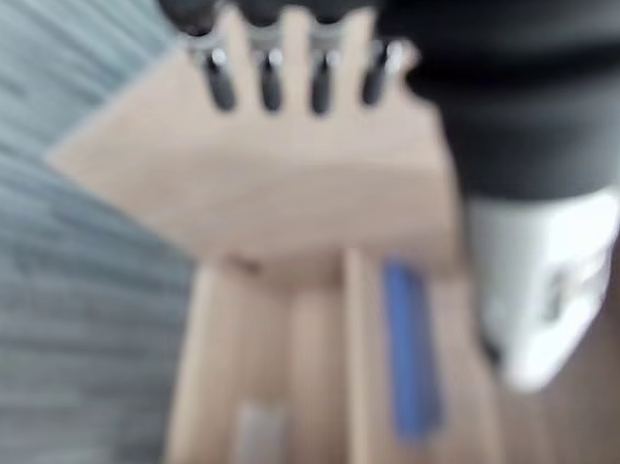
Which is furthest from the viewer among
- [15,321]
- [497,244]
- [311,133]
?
[15,321]

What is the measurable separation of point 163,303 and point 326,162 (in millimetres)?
498

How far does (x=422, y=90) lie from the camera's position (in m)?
0.063

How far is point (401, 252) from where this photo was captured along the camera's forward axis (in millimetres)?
563

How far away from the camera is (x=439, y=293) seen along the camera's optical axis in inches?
26.01

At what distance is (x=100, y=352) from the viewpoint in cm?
61.1

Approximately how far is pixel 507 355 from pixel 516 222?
0.037 m

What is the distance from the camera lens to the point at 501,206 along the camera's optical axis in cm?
6.7

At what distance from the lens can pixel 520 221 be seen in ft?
0.219

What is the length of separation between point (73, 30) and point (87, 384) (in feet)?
2.036

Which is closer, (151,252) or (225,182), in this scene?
(225,182)

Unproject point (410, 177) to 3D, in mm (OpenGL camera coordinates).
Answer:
(122, 66, -416)

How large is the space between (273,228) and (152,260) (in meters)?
0.277

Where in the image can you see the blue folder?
[412,351]

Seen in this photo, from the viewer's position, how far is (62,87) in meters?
0.577

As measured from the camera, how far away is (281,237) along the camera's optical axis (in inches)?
25.53

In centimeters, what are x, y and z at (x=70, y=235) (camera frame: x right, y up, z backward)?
(-41.1, -0.7, -57.7)

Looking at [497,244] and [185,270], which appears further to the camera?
[185,270]
